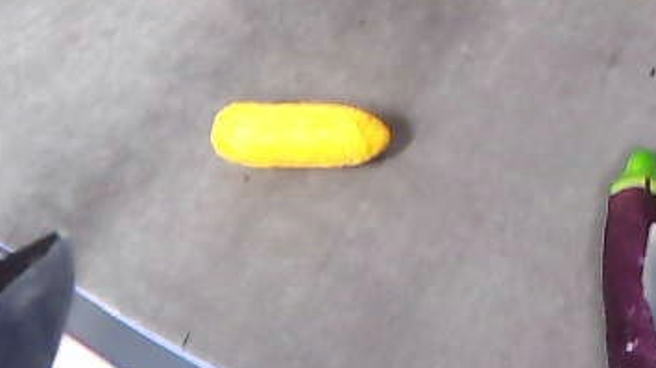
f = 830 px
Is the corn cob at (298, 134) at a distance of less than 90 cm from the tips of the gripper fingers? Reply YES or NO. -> YES.
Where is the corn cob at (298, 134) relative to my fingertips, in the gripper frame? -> Left by 4.5 cm, down by 13.9 cm and forward by 36.7 cm.
